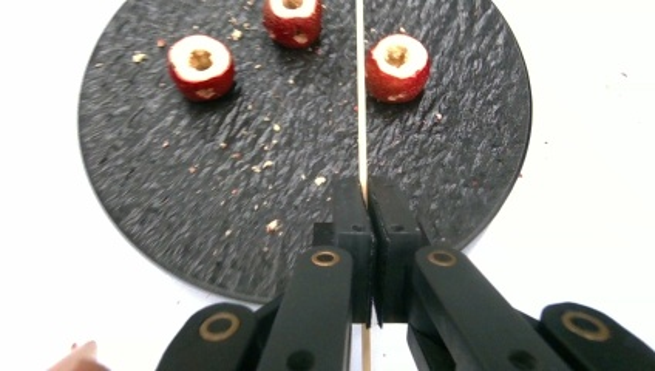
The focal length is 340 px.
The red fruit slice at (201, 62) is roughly 0.028 m across.
